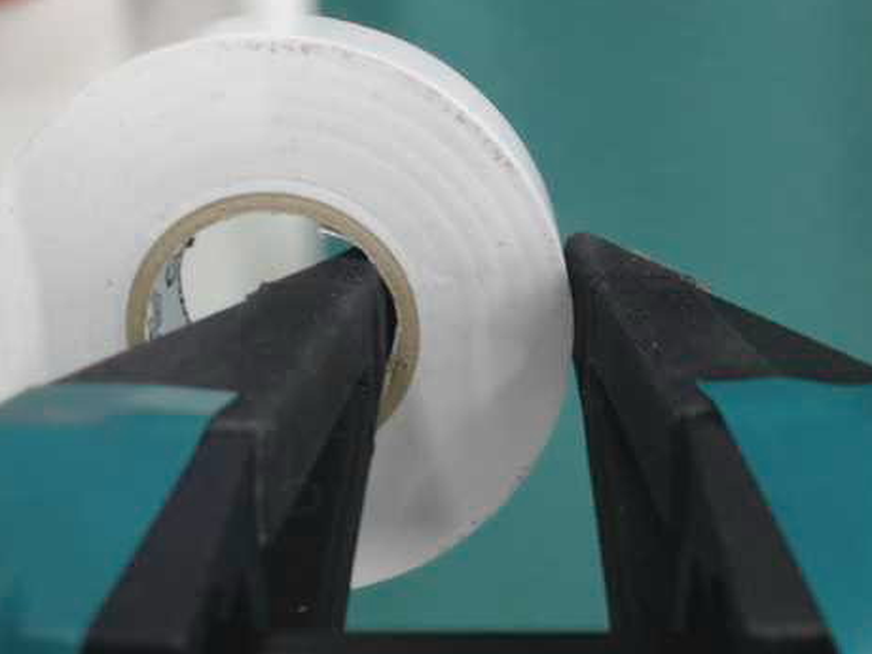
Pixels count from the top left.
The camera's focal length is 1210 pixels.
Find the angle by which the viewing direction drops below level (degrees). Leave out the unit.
84
